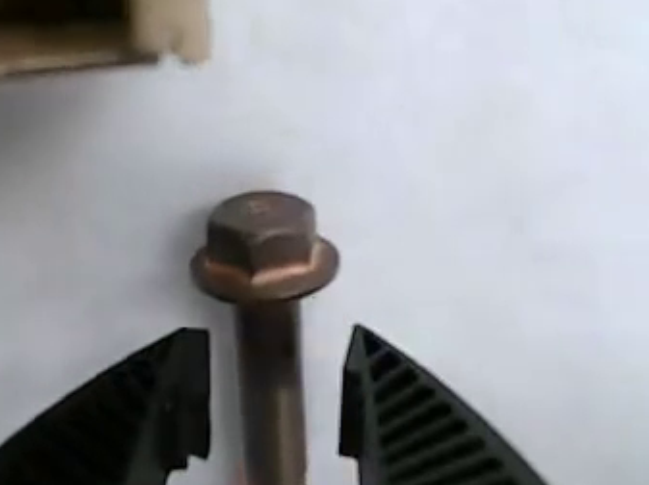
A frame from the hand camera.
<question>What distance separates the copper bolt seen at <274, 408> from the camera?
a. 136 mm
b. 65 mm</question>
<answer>a</answer>
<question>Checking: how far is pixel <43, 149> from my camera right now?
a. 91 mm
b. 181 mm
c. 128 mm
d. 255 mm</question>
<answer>c</answer>
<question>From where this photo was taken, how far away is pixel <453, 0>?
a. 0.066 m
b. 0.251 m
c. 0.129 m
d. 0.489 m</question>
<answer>c</answer>
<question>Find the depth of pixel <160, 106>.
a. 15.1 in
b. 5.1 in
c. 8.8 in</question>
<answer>b</answer>
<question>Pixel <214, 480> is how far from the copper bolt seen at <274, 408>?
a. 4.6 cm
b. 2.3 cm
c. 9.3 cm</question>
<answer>b</answer>
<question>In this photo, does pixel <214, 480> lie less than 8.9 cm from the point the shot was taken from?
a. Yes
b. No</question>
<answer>b</answer>
